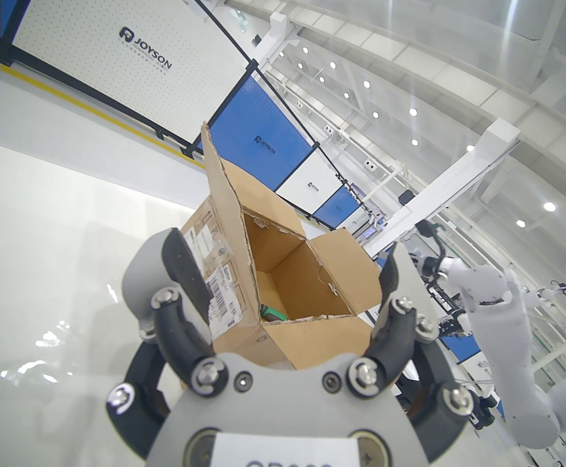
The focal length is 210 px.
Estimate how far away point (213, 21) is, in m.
1.581
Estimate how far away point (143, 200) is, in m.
0.445
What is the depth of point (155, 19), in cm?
141.7
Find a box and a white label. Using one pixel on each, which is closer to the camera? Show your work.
Box: at (329, 274), depth ≈ 51.1 cm
White label: at (224, 311), depth ≈ 25.5 cm
Depths: 25.5 < 51.1
Closer to the camera: white label
